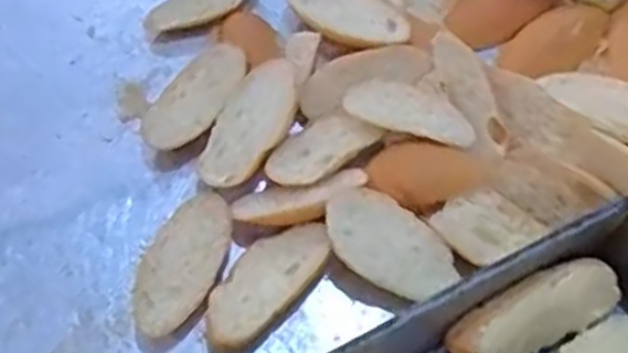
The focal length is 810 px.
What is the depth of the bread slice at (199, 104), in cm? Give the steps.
Edges: (240, 49), (150, 148)
Physical size ≈ 7.9 cm
Size in pixels = √((240 - 150)² + (148 - 49)²) = 134 px
Depth = focal length × physical size / size in pixels = 810 × 7.9 / 134 = 47.8 cm
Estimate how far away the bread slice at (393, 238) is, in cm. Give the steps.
Edges: (329, 198), (453, 285)
Physical size ≈ 7.9 cm
Size in pixels = √((453 - 329)² + (285 - 198)²) = 151 px
Depth = focal length × physical size / size in pixels = 810 × 7.9 / 151 = 42.4 cm
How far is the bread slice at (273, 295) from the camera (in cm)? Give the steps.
Edges: (322, 223), (208, 348)
Physical size ≈ 9.0 cm
Size in pixels = √((322 - 208)² + (348 - 223)²) = 169 px
Depth = focal length × physical size / size in pixels = 810 × 9.0 / 169 = 43.1 cm
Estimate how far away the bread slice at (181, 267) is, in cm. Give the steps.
Edges: (223, 197), (138, 335)
Physical size ≈ 8.7 cm
Size in pixels = √((223 - 138)² + (335 - 197)²) = 162 px
Depth = focal length × physical size / size in pixels = 810 × 8.7 / 162 = 43.5 cm
